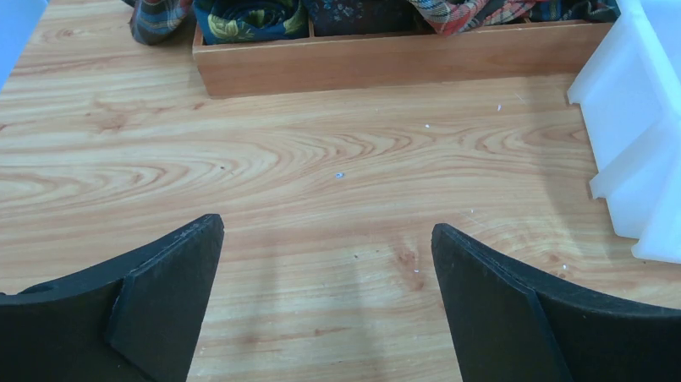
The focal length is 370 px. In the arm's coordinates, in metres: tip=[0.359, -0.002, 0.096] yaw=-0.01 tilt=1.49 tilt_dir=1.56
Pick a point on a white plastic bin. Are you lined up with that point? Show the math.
White plastic bin: at (624, 90)
Where the gripper would land, going straight down: (333, 295)
Gap right in the picture ~ 0.193 m
Gap up in the picture ~ 0.119 m
Picture right, in the arm's axes = (cos(yaw), sin(yaw)) = (cos(-0.01), sin(-0.01)) = (1.000, -0.010)
Picture up, in the arm's axes = (-sin(yaw), cos(yaw)) = (0.010, 1.000)
Move = gap right * picture right + gap up * picture up = 0.193 * (1.000, -0.010) + 0.119 * (0.010, 1.000) = (0.194, 0.117) m
New position = tip + move = (0.359, -0.002) + (0.194, 0.117) = (0.553, 0.115) m
Length of the move = sqrt(0.194**2 + 0.117**2) = 0.227 m
Lined up (within 0.02 m)? 0.227 >= 0.02, so no
